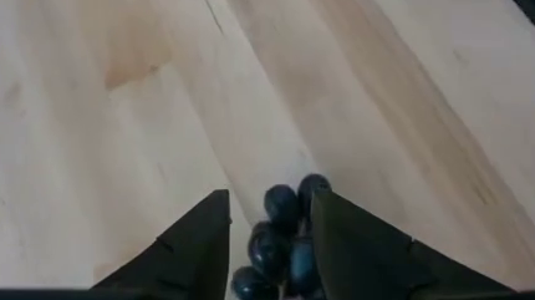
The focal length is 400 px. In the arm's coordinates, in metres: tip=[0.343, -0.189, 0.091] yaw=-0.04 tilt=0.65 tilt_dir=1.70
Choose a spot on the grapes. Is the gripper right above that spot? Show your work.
Grapes: pixel (281, 260)
Where the gripper would land: (282, 225)
Gap right in the image: about 0.000 m
Gap up in the image: about -0.016 m
Image right, in the arm's axes = (cos(yaw), sin(yaw)) = (cos(-0.04), sin(-0.04)) = (0.999, -0.040)
Image up, in the arm's axes = (-sin(yaw), cos(yaw)) = (0.040, 0.999)
Move = gap right * image right + gap up * image up = 0.000 * (0.999, -0.040) + (-0.016) * (0.040, 0.999) = (-0.001, -0.016) m
Goal = tip + move = (0.343, -0.189) + (-0.001, -0.016) = (0.342, -0.205) m
Distance to move = sqrt((-0.001)^2 + (-0.016)^2) = 0.016 m
Lined up (within 0.02 m)? 0.016 < 0.02, so yes
